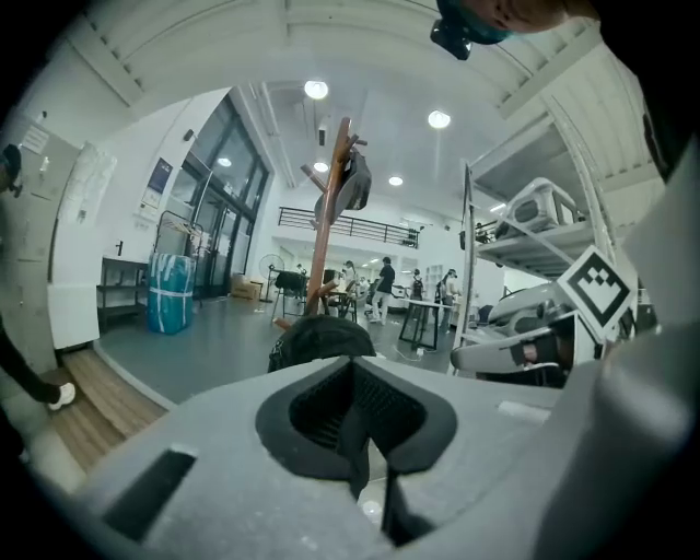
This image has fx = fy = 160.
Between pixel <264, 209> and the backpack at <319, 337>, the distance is 5.89 m.
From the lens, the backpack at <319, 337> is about 0.35 m away.
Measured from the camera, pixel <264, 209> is 4.95 m away.
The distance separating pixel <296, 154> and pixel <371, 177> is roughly 5.93 m.
